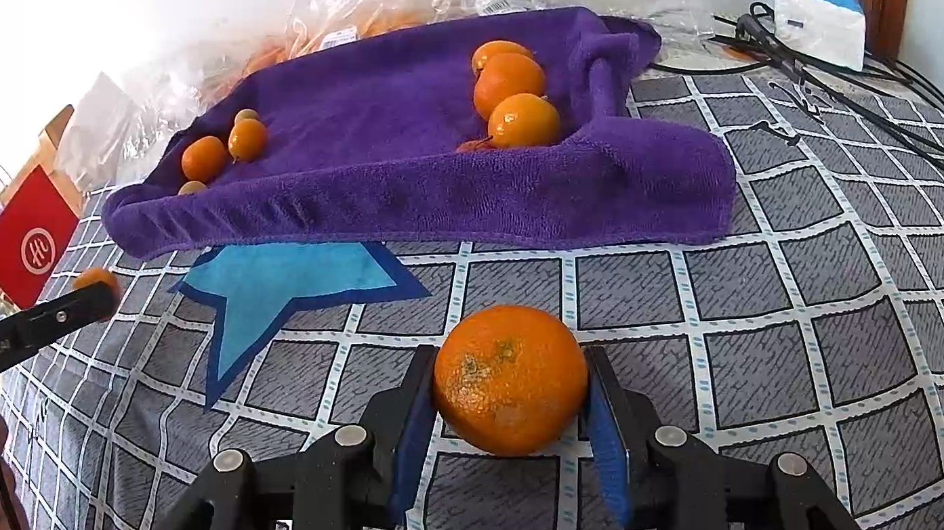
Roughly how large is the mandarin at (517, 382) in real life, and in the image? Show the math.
Physical size ≈ 3.9 cm
Opposite edges: (447, 336), (573, 420)
Size in pixels = √((573 − 447)² + (420 − 336)²) = 151 px
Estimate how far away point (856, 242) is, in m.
0.13
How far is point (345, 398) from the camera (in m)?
0.13
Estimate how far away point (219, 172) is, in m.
0.27
